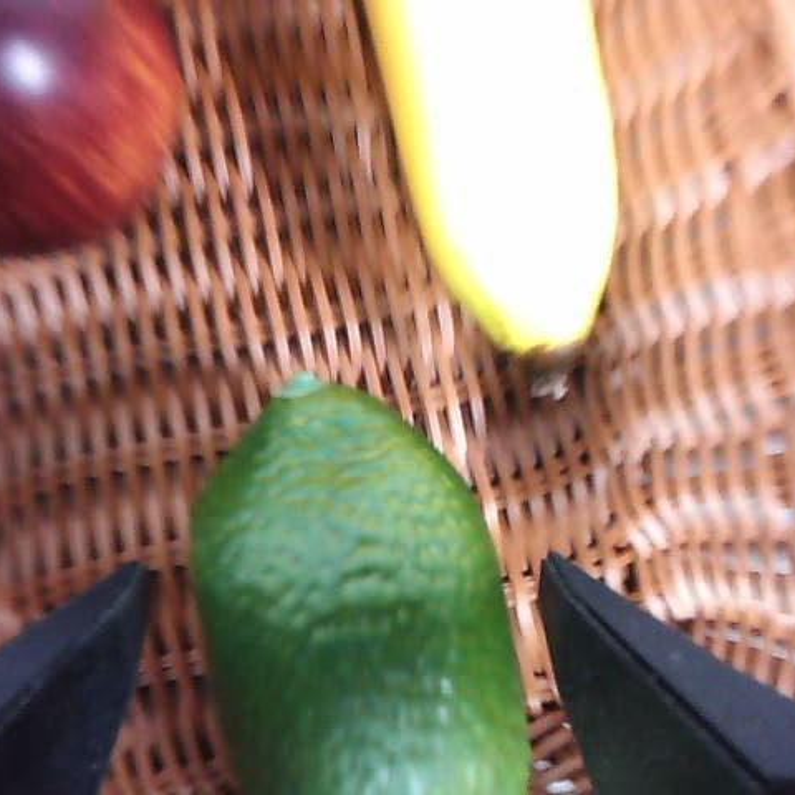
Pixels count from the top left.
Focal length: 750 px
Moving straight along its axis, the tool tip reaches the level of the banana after 34 millimeters.
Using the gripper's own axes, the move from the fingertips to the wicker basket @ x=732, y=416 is 69 millimeters to the right, 20 millimeters up and 22 millimeters forward.
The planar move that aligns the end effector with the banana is 26 millimeters to the right and 66 millimeters up.
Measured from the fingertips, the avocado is 20 millimeters away.
